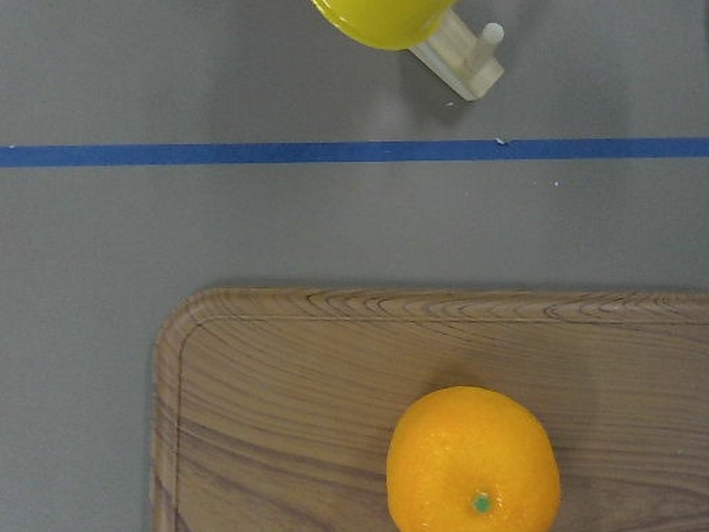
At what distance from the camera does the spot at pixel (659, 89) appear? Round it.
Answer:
approximately 32 centimeters
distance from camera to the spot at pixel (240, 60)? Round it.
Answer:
approximately 31 centimeters
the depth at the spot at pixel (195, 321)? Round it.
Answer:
approximately 30 centimeters
